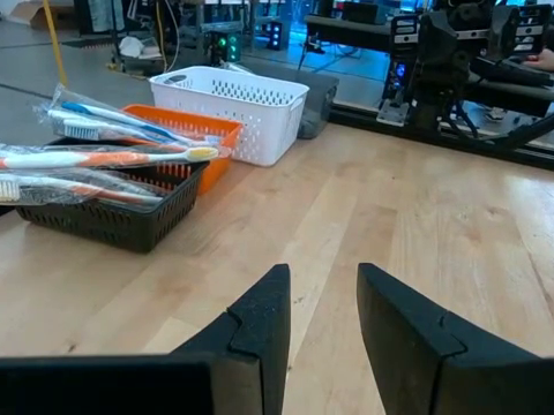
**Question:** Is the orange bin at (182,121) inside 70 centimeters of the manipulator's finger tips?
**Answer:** Yes.

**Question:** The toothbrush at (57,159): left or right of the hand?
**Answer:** left

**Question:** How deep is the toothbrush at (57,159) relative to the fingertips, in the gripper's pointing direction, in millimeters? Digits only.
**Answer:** 207

